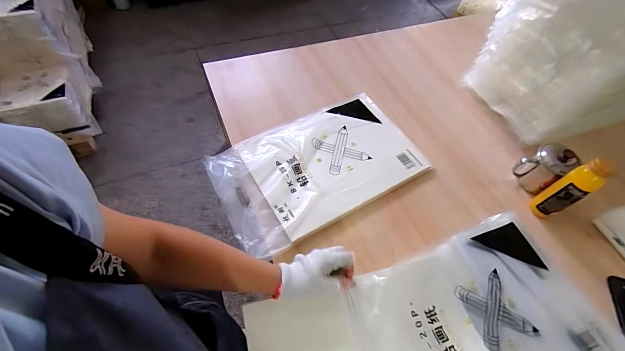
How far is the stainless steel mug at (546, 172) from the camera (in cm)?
68.7
